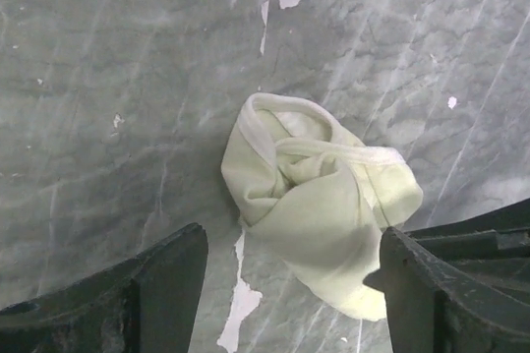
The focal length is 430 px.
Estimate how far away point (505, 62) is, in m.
0.24
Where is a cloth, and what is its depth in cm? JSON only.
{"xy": [323, 189], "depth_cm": 15.5}
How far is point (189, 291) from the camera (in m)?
0.13
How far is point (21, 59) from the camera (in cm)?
11.3
